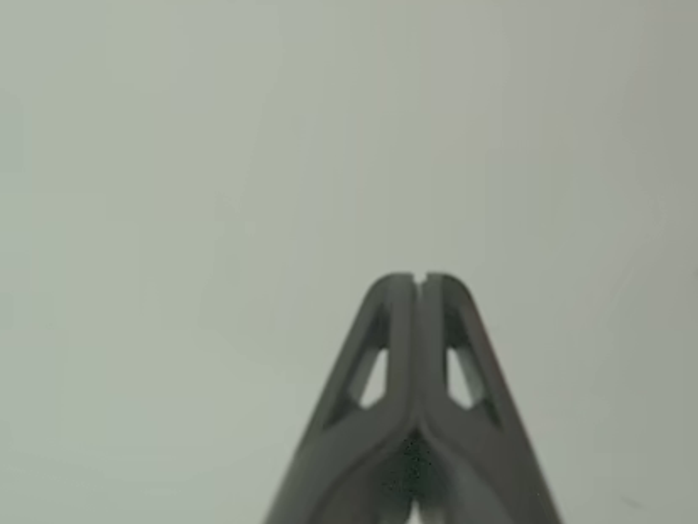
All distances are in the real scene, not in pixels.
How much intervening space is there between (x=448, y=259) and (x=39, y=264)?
321mm

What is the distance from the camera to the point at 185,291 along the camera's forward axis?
0.682 metres

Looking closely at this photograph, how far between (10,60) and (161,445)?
1.182 ft

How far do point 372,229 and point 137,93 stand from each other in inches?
7.95

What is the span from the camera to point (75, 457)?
0.772 m

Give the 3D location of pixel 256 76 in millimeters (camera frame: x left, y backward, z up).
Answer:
(67, -586, 132)

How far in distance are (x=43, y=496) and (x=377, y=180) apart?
1.438ft

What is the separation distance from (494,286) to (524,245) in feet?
0.142

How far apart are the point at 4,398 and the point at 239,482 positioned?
0.710 feet

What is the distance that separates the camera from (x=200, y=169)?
626 millimetres

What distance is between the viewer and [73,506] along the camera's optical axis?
80.1 centimetres

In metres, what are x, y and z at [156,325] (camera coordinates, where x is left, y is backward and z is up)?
(0.157, -0.698, -0.051)

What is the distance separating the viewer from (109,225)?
65.2 centimetres

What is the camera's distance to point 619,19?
1.819 ft

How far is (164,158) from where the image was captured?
62.0 cm

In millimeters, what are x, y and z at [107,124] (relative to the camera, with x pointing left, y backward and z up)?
(176, -608, 100)

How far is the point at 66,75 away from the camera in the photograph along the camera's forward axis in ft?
1.931

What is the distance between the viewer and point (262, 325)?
69.7 cm
